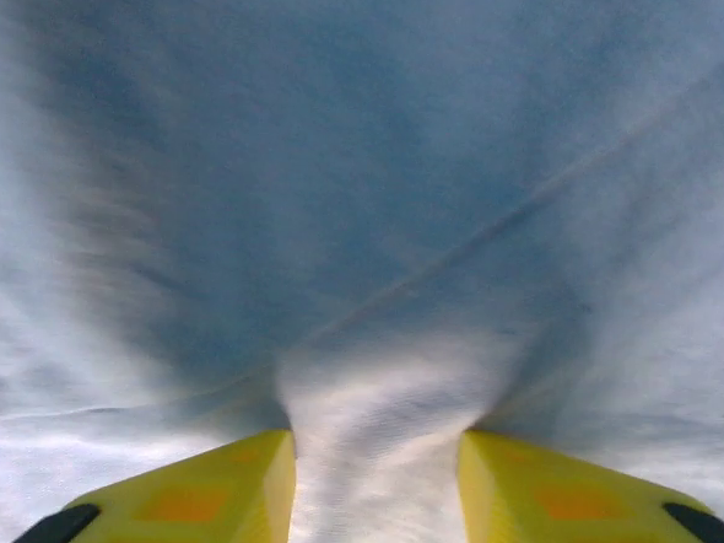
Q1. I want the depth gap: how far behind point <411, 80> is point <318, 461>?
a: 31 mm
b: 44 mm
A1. a

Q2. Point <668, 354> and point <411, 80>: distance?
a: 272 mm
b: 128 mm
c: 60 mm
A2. c

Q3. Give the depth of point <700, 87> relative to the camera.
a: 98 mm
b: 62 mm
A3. b

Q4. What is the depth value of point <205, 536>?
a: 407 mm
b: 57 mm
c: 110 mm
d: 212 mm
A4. b

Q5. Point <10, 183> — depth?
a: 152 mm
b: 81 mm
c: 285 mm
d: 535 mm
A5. b

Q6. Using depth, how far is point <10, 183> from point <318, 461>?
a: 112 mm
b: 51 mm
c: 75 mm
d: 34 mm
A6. c

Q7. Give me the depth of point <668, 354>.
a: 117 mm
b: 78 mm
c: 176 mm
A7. b

